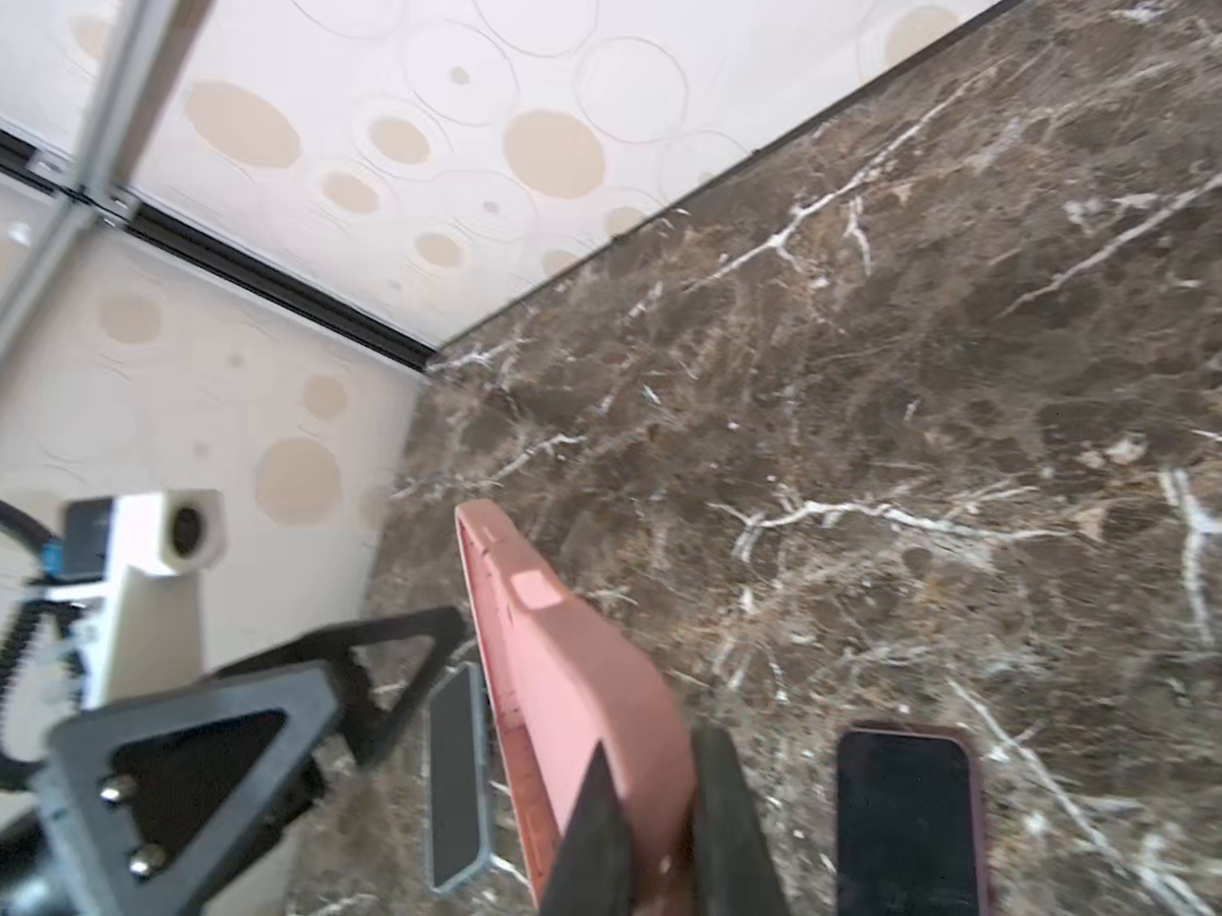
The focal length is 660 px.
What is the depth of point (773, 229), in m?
0.541
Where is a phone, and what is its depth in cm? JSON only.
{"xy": [911, 825], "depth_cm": 30.9}
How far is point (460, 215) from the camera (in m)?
0.757
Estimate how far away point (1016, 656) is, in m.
0.309
